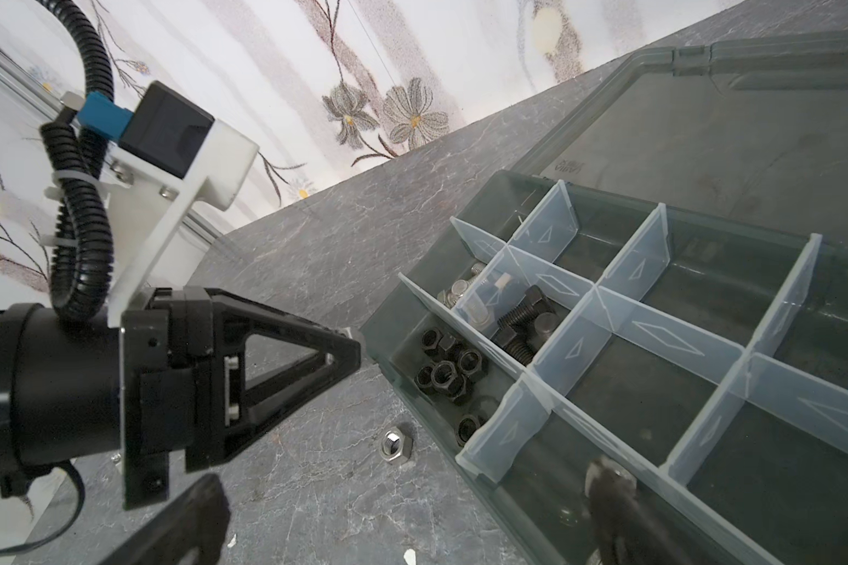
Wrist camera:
If the gripper stays perfectly still, does the pale translucent divider at (x=548, y=230) have to move to the right to line up with it?
(A) No (B) Yes
A
moving the gripper 0.09 m forward: do the fingertips end up short of the darker nut at (x=427, y=347)?
(A) Yes (B) No
A
What depth direction, closer to the camera or farther from it, takes the shiny silver hexagonal nut at (x=394, y=445) to the dark grey plastic organizer box at (x=793, y=489)?
(A) closer (B) farther
A
depth check: moving the dark grey plastic organizer box at (x=793, y=489) to the pale translucent divider at (x=548, y=230), does it go closer to the camera or farther from it?
(A) closer (B) farther
B
For avoiding the darker nut at (x=427, y=347), which lateral direction is correct for the gripper?
(A) right (B) left
B
To bring the darker nut at (x=427, y=347) to the dark grey plastic organizer box at (x=793, y=489), should the robot move it toward the left or the right side of the image?
(A) left (B) right
B
Moving the dark grey plastic organizer box at (x=793, y=489) toward the shiny silver hexagonal nut at (x=394, y=445): is that a move to the left or to the right in this view?
(A) right (B) left
B
